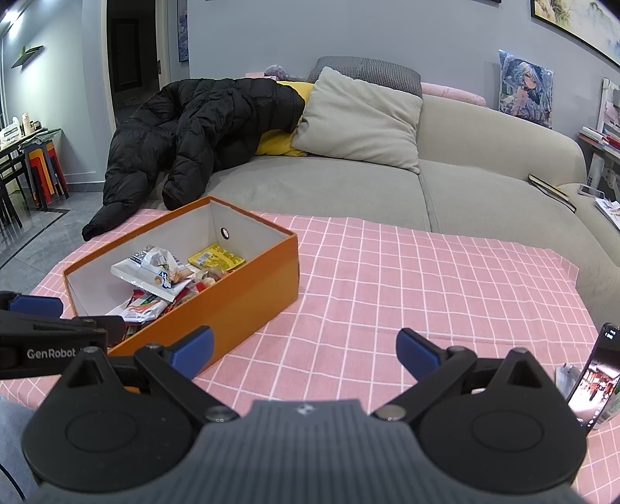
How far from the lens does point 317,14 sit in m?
1.047

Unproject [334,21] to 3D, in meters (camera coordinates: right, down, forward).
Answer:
(0.138, -1.163, 1.053)

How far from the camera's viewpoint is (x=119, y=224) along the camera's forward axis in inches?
25.74

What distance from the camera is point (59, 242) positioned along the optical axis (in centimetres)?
136.7

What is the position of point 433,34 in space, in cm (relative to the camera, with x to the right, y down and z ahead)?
(60.6, -107.6, 96.5)

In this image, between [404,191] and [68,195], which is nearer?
[404,191]

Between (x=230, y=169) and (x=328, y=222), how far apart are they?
47.5 centimetres

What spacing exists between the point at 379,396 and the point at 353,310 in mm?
147

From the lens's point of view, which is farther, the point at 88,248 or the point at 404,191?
the point at 404,191

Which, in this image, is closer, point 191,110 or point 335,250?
point 335,250

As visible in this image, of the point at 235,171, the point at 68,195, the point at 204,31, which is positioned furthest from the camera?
the point at 68,195

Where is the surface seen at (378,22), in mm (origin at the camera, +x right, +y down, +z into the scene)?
(345, -1136, 1005)

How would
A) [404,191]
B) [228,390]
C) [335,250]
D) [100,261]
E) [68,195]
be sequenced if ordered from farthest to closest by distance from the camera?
[68,195] → [404,191] → [335,250] → [100,261] → [228,390]

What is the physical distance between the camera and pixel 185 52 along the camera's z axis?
2.071m

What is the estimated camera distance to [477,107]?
3.367ft

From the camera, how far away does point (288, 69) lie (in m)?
1.256

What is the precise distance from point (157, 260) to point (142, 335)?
6.12 inches

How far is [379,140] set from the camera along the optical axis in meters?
0.923

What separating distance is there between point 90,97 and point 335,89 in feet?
6.486

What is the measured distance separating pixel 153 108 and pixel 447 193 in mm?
1115

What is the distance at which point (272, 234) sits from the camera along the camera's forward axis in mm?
425

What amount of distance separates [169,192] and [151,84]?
3.875 m

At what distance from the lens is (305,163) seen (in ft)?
3.048
